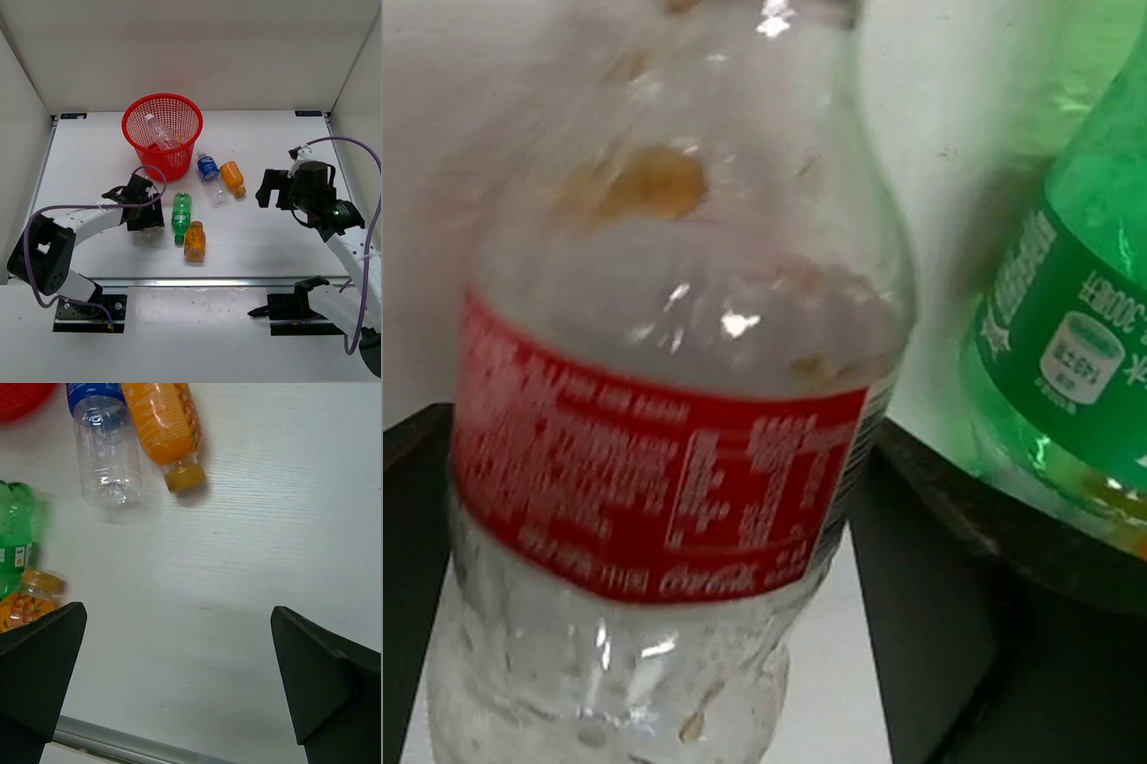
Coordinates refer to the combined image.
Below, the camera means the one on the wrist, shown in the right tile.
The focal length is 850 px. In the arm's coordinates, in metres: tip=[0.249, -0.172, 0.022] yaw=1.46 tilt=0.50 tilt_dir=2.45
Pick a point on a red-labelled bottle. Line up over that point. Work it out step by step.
Red-labelled bottle: at (666, 454)
Spot straight below the gripper: (651, 427)
Error right in the image ≈ -0.007 m
Error up in the image ≈ 0.022 m (measured parallel to the ground, though from here the point appears below the landing spot)
Image right, in the arm's axes = (cos(yaw), sin(yaw)) = (cos(1.46), sin(1.46)) = (0.111, 0.994)
Image up, in the arm's axes = (-sin(yaw), cos(yaw)) = (-0.994, 0.111)
Move = error right × image right + error up × image up = -0.007 × (0.111, 0.994) + 0.022 × (-0.994, 0.111) = (-0.023, -0.005) m
New position = tip + move = (0.249, -0.172) + (-0.023, -0.005) = (0.226, -0.177) m
Length of the move = √((-0.023)² + (-0.005)²) = 0.024 m
Lined up to begin with (within 0.02 m)? 0.024 ≥ 0.02, so no
